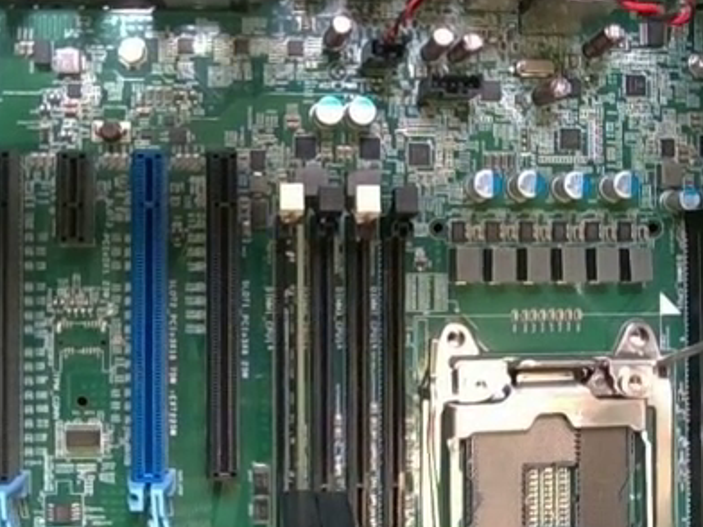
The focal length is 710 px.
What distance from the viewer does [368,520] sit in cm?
20.5

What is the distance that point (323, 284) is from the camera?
0.663 feet

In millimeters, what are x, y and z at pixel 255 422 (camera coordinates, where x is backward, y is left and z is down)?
(-201, 28, 45)

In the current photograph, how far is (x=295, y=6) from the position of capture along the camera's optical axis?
0.203 metres

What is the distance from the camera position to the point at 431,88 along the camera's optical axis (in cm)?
20.2

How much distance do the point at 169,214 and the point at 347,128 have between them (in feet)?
0.188

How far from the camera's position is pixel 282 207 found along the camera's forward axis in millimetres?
183

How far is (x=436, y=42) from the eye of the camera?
0.654 feet

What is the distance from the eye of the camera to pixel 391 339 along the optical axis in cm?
20.4

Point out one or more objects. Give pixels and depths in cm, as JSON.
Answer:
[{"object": "CPU socket", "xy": [553, 479], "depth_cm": 21.7}]

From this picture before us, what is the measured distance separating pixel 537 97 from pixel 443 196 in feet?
0.131

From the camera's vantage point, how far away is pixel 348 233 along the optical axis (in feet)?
0.667

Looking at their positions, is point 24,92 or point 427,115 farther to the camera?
point 427,115

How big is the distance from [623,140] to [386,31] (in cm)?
8.4

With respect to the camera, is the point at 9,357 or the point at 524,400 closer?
the point at 9,357

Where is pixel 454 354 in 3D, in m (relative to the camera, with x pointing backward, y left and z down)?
(-0.212, -0.029, 0.026)

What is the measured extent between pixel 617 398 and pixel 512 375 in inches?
1.30
